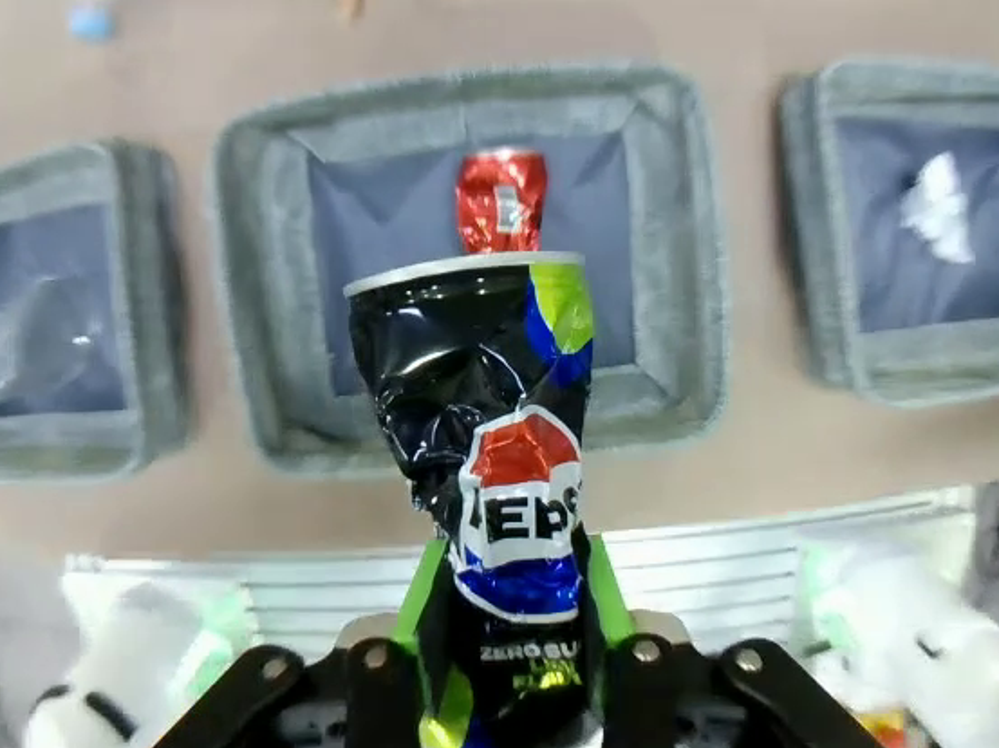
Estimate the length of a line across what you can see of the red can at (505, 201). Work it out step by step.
Physical span ≈ 5.2 cm
Edge pixels: (456, 201), (542, 201)
Span in pixels = 542 − 456 = 86 px
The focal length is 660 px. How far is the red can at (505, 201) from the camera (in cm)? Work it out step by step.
Depth = focal length × physical span / span in pixels = 660 × 5.2 / 86 = 39.9 cm
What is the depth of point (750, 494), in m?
0.453
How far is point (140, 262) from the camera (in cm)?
36.8
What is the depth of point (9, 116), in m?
0.403
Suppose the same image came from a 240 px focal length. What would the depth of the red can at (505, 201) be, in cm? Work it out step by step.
Depth = focal length × physical span / span in pixels = 240 × 5.2 / 86 = 14.5 cm
